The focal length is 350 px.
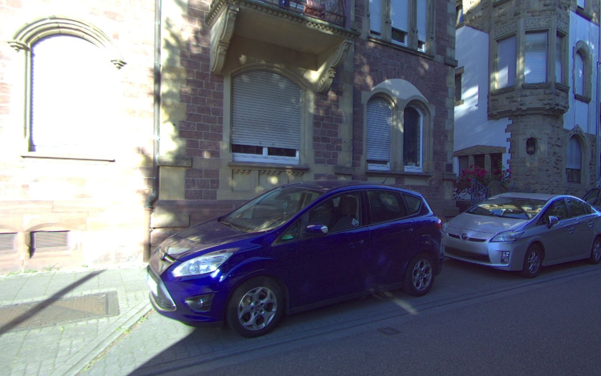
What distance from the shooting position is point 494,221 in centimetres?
652

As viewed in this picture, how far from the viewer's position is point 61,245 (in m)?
6.01

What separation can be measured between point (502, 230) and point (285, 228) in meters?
4.50

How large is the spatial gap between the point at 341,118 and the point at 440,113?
159 inches

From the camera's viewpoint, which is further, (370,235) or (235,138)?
(235,138)

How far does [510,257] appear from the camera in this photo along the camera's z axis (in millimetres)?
6029

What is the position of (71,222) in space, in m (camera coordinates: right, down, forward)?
(-3.81, 0.55, 5.96)

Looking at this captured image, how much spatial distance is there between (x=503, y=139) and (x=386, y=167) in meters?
7.86

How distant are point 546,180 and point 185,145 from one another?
14.2m

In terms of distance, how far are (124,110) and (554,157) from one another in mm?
15722

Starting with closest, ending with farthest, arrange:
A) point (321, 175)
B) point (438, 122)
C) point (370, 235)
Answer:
point (370, 235) → point (321, 175) → point (438, 122)

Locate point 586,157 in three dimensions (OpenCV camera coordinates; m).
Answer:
(13.16, -1.34, 15.78)

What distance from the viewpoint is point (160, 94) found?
21.2ft

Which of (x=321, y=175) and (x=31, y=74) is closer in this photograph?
(x=31, y=74)

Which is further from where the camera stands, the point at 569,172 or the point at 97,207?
the point at 569,172

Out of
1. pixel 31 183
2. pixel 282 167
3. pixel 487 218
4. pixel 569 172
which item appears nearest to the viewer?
pixel 31 183

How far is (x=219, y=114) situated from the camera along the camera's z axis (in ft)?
23.1

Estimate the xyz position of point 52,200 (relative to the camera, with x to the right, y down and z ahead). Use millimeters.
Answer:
(-4081, 201, 5891)

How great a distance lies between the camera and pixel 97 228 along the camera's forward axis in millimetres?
6146

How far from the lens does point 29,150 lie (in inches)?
233

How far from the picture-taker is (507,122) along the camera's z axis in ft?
47.2

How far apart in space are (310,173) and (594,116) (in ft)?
51.1

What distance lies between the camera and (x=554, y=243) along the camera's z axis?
6638mm
